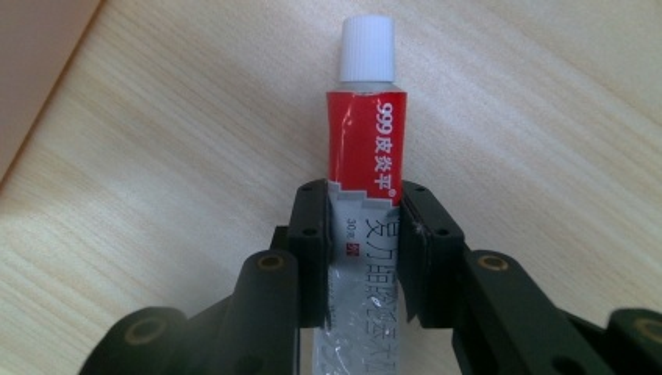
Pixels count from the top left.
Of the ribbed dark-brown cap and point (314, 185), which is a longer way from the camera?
I'd need a view that shows the ribbed dark-brown cap, and this one doesn't.
Find the depth of point (128, 78).
0.103 m.
Is point (344, 264) in excess of 0.2 m from the lens? Write 1 for yes and 0 for no.
0
Give the pixel coordinates of the white cap.
(364, 49)
